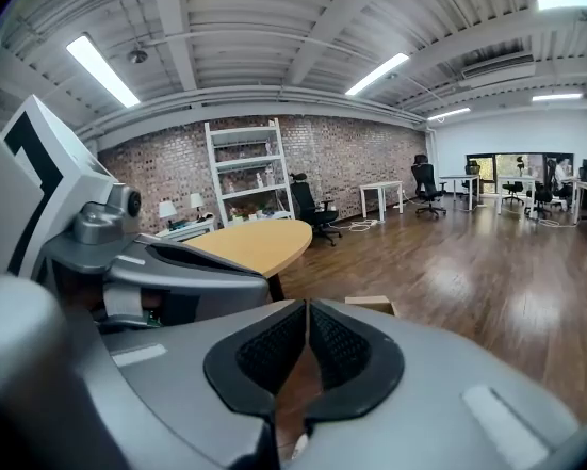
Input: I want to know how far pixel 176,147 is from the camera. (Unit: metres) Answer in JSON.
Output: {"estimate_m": 2.10}
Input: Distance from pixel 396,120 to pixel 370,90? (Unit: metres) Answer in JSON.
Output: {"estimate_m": 1.89}
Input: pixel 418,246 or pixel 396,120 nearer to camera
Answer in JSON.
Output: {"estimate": "pixel 418,246"}
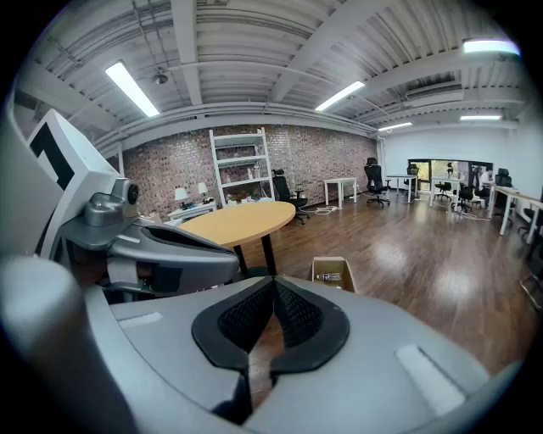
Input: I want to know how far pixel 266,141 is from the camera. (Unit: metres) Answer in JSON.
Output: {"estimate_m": 2.86}
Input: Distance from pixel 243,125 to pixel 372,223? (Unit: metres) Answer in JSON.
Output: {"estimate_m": 3.44}
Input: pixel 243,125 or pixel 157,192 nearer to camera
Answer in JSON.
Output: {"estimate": "pixel 157,192"}
